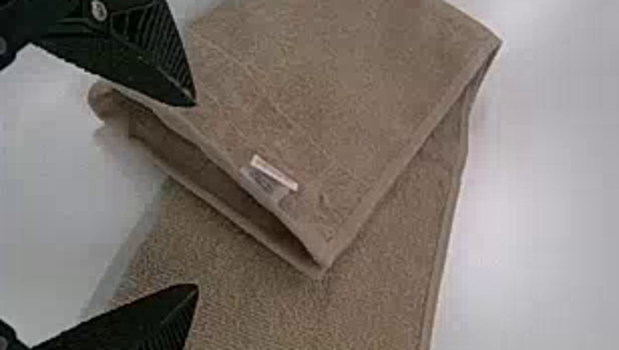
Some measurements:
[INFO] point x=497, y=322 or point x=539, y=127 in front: Point x=497, y=322
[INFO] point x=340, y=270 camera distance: 253 mm
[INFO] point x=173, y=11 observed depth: 302 mm
